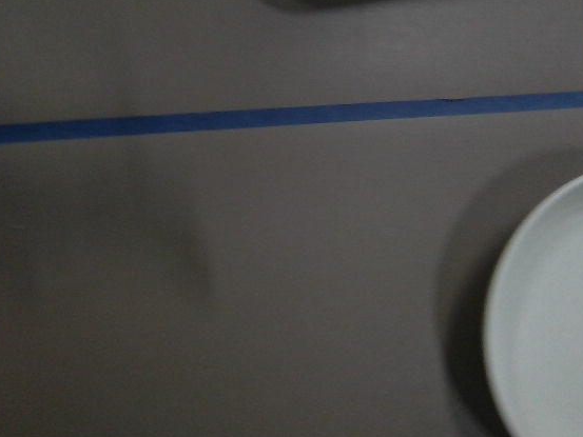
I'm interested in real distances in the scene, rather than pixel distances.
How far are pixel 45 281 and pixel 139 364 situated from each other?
64 mm

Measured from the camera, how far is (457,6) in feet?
0.947

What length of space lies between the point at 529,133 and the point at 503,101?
0.024 m

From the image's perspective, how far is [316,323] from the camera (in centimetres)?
26.9

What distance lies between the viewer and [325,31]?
274 mm

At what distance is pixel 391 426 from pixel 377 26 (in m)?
0.225

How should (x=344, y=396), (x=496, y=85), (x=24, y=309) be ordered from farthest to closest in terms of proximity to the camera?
(x=496, y=85) → (x=344, y=396) → (x=24, y=309)

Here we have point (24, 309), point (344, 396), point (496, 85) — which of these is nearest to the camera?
point (24, 309)

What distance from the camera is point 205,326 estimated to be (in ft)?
0.850

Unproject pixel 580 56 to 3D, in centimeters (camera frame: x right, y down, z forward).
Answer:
(17.2, -9.7, 30.0)

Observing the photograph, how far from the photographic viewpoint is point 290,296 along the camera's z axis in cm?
26.7

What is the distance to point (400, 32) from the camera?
11.11 inches

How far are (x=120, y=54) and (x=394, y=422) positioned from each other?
0.814 feet

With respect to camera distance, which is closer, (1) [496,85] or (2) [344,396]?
(2) [344,396]

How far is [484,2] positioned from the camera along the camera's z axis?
291mm

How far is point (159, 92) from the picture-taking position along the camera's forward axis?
256mm

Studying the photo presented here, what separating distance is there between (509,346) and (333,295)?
0.351ft

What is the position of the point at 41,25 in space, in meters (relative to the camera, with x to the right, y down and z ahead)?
(-0.127, -0.098, 0.247)

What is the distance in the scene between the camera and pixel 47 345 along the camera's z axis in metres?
0.244

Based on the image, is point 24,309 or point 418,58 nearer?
point 24,309

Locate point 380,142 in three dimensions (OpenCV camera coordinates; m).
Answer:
(0.050, -0.043, 0.279)

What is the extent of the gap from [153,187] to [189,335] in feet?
0.263

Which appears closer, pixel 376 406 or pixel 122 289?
pixel 122 289
